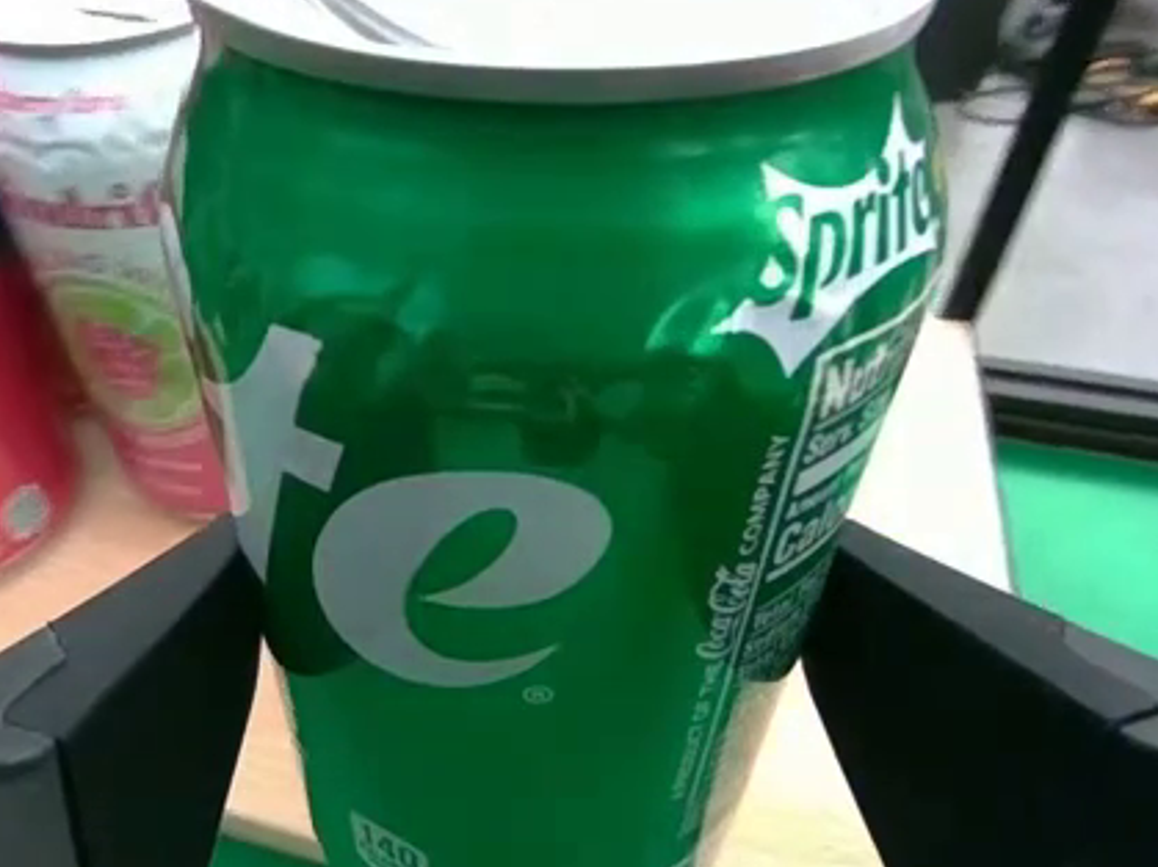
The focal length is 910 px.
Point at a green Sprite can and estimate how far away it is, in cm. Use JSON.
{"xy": [556, 189], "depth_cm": 5.7}
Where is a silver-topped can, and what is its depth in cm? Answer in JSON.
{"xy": [76, 75], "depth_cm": 15.2}
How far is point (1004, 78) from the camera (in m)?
2.33
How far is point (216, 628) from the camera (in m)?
0.09
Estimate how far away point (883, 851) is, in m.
0.09
